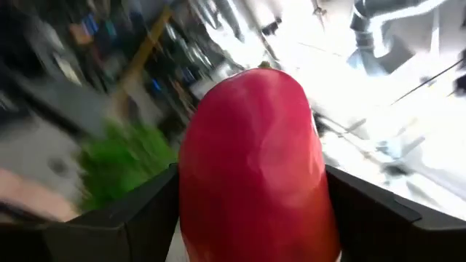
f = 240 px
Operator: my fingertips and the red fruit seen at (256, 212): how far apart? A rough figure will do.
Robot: 0.04 m
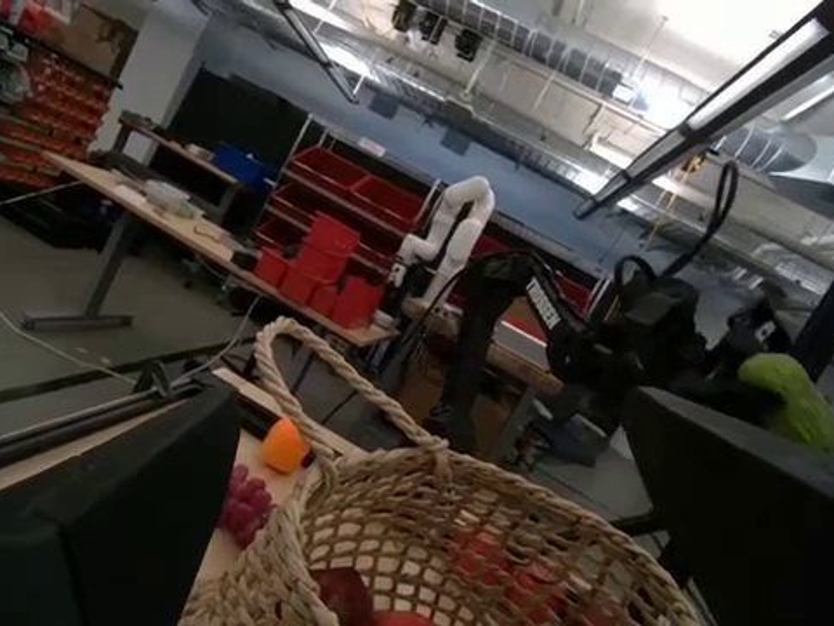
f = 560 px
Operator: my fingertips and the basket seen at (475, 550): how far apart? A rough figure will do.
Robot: 0.38 m
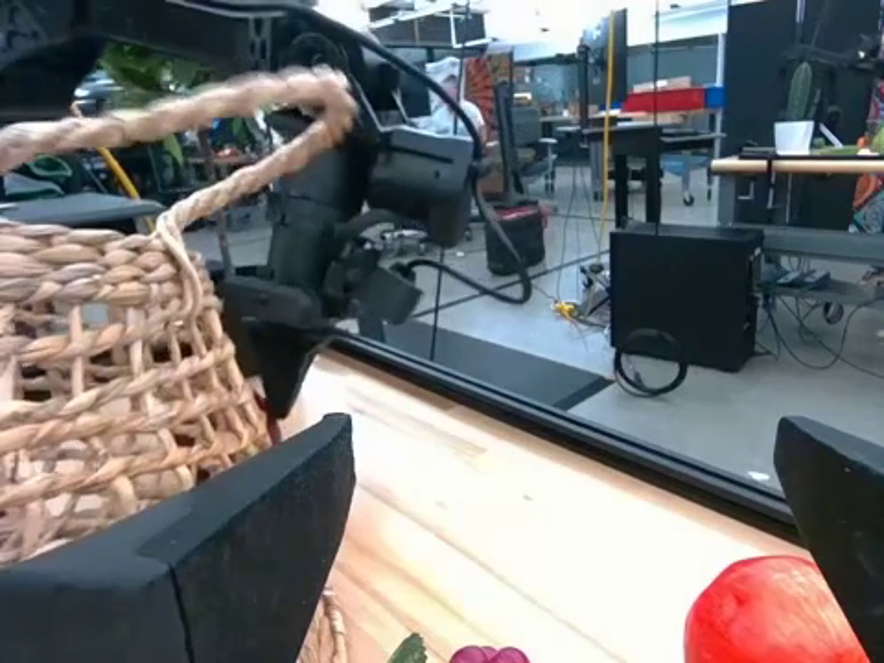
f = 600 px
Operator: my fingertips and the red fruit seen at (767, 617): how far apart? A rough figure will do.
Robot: 0.16 m
